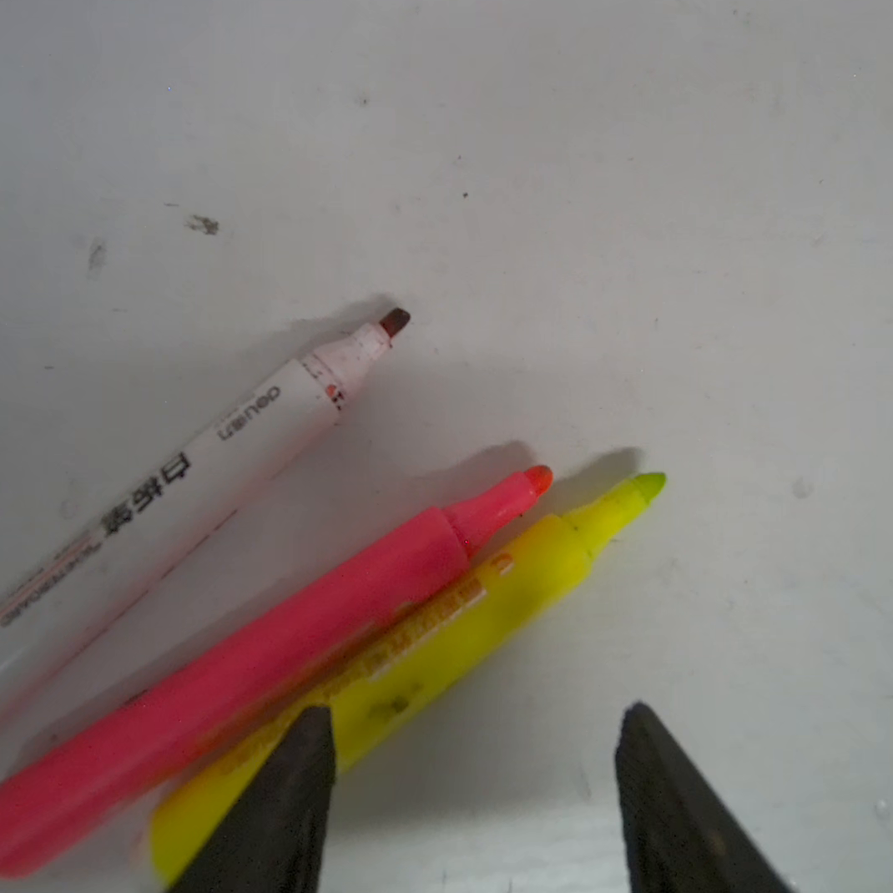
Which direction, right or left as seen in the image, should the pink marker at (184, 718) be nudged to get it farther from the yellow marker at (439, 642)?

Left.

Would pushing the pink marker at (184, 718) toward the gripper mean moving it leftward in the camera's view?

No.

